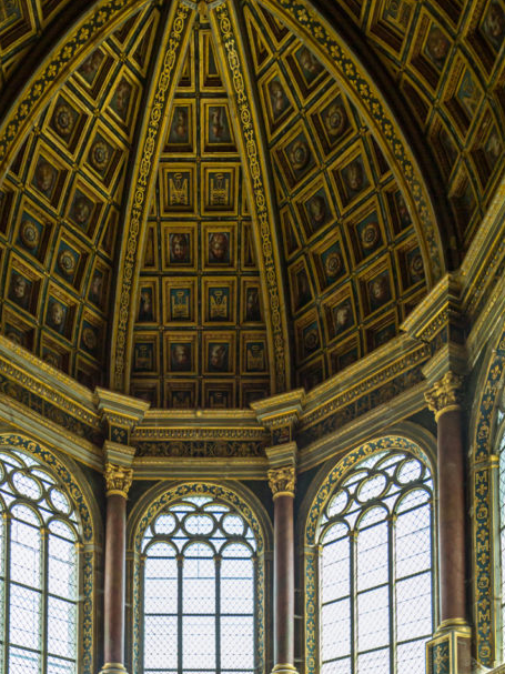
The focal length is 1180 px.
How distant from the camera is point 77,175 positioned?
27325 mm

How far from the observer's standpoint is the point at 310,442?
27.8m

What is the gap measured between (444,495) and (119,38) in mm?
12017

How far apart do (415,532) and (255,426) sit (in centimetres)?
525

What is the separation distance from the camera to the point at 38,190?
26748mm

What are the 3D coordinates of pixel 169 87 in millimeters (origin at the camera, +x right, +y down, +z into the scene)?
(-1893, -5634, 27194)

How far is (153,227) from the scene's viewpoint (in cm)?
2919

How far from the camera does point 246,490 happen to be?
28.0 m

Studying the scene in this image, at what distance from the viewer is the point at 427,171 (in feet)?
80.6

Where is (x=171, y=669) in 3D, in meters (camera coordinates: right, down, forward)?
(-1.86, 7.63, 26.68)

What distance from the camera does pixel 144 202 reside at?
93.0 ft

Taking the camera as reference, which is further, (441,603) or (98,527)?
(98,527)

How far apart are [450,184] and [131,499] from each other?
33.8ft

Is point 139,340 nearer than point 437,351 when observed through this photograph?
No

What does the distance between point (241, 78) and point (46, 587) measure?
39.9 feet

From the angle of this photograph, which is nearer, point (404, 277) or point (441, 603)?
point (441, 603)

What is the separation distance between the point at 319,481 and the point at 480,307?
256 inches

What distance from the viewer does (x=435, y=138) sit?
80.4ft

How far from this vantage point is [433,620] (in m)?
23.5

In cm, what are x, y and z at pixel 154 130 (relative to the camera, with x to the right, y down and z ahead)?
(-226, -476, 2768)

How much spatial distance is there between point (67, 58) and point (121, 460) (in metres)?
9.08
